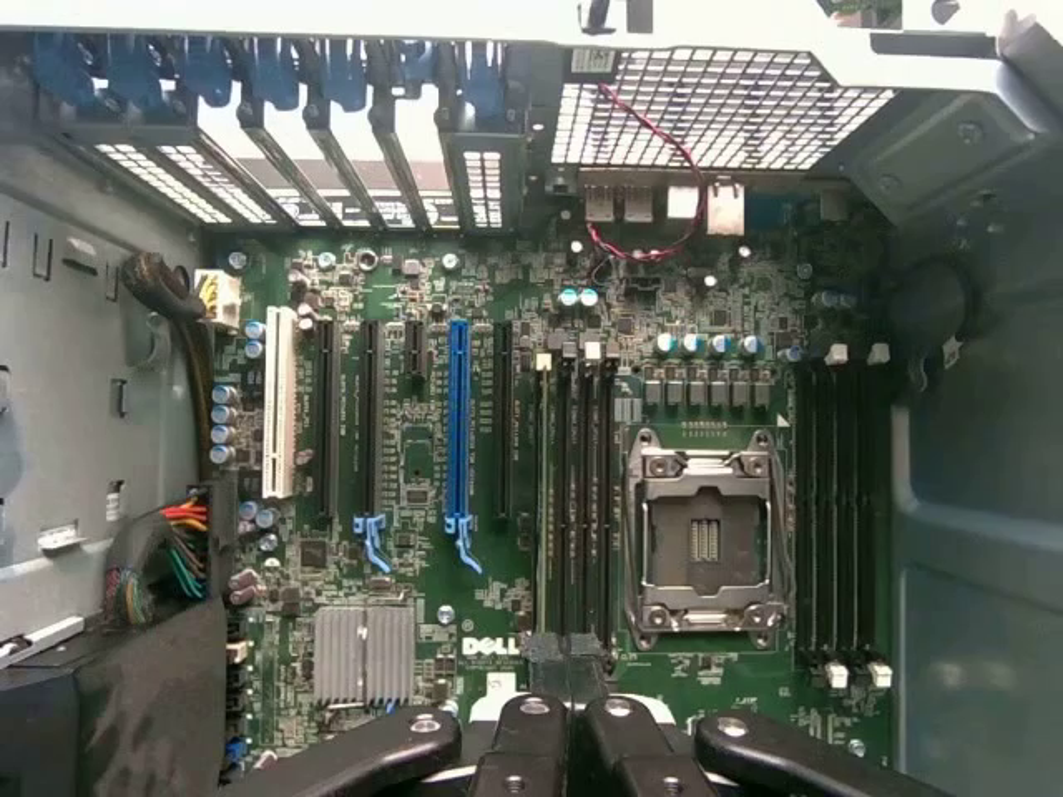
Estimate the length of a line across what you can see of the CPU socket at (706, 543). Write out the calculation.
Real size ≈ 8.6 cm
Edge pixels: (705, 449), (707, 632)
Size in pixels = √((707 - 705)² + (632 - 449)²) = 183 px
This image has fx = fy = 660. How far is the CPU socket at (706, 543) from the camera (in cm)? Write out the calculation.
Depth = focal length · real size / size in pixels = 660 · 8.6 / 183 = 31.0 cm
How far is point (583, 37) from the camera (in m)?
0.166
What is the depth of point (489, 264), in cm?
31.6
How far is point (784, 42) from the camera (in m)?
0.167
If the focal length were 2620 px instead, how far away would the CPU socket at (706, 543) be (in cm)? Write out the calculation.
Depth = focal length · real size / size in pixels = 2620 · 8.6 / 183 = 123.1 cm
